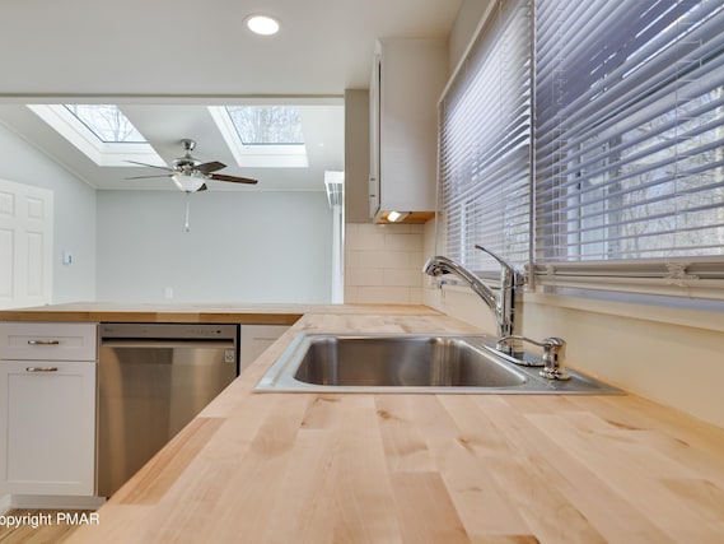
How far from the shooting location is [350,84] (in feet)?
8.42

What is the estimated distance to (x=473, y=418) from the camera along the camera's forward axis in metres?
0.62

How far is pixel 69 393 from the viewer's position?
6.00 feet

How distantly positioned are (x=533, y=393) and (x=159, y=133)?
4.19 m

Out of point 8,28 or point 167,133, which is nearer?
point 8,28

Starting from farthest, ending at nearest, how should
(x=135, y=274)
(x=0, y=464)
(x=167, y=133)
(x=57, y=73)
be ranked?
(x=135, y=274)
(x=167, y=133)
(x=57, y=73)
(x=0, y=464)

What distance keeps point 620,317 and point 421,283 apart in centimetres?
177

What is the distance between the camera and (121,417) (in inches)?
72.4

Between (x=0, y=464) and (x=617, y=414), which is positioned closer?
(x=617, y=414)

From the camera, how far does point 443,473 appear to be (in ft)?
1.46

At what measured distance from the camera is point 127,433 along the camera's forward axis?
1.84m

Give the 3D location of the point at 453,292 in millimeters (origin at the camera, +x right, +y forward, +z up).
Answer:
(412, 1909, -92)

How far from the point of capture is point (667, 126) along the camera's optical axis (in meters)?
0.65

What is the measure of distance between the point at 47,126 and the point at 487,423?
4745 millimetres

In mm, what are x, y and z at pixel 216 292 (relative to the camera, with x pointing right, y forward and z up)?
(-1908, 5383, -267)

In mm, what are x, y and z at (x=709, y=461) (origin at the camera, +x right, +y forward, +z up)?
(385, 482, -211)

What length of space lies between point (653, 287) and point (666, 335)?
0.08 meters

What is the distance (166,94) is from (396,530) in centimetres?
301

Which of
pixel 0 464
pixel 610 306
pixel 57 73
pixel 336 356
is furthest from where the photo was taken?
pixel 57 73

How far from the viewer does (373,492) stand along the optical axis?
1.31ft

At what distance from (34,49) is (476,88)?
2.27 meters

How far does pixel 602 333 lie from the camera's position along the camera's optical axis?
0.83 metres

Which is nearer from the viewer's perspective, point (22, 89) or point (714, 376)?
point (714, 376)
